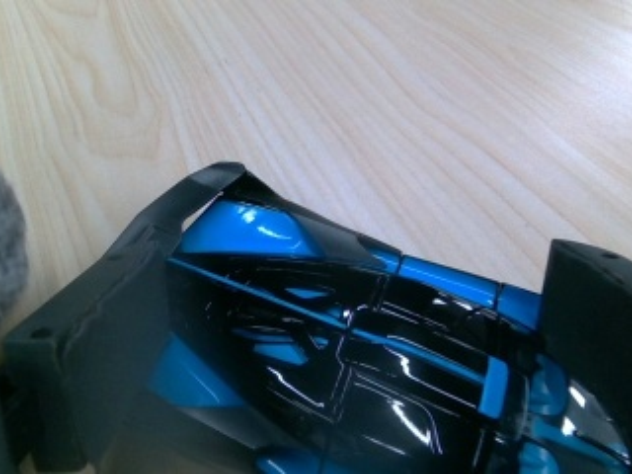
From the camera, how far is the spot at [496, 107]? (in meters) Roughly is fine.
Roughly 0.17 m.
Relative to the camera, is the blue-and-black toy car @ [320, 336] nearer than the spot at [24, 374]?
No.
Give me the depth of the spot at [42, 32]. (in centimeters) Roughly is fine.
Roughly 21 cm.
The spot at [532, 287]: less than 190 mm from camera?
Yes.
